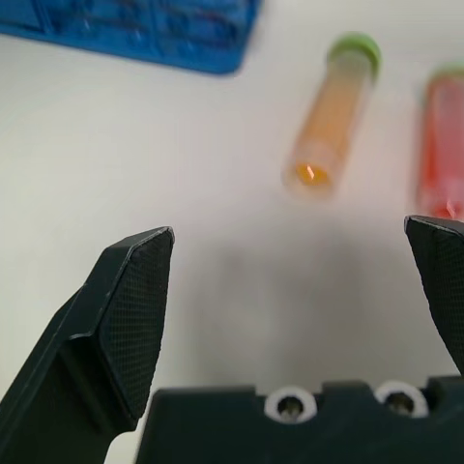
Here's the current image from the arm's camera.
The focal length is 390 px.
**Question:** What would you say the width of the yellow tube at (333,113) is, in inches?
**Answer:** 1.1 in

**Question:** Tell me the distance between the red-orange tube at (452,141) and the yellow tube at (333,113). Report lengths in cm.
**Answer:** 6.3 cm

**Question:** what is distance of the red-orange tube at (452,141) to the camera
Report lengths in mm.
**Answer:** 199 mm

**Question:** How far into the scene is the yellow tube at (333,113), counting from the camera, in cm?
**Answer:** 20.6 cm

